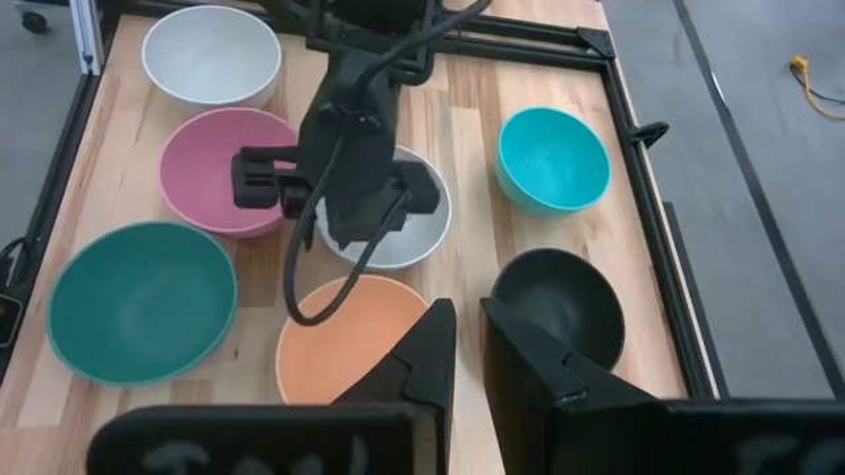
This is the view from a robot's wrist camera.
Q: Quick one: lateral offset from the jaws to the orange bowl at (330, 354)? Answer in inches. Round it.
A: It comes to 4 inches left.
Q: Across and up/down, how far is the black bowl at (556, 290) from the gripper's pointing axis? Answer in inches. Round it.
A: Move 6 inches right and 7 inches down.
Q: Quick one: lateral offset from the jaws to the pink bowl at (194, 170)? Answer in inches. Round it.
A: It comes to 10 inches left.
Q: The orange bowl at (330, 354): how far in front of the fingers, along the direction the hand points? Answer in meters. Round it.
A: 0.27 meters more.
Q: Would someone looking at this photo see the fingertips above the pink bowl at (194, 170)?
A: No.
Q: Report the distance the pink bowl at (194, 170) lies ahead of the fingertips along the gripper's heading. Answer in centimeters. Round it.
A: 36 centimeters forward.
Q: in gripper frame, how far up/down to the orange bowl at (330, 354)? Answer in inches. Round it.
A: Move the gripper 8 inches down.
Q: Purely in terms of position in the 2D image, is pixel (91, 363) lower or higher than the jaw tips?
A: In the 2D image, pixel (91, 363) appears lower than the jaw tips.
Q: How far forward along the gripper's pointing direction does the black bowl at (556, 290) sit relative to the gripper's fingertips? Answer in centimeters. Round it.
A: 36 centimeters along the approach axis.
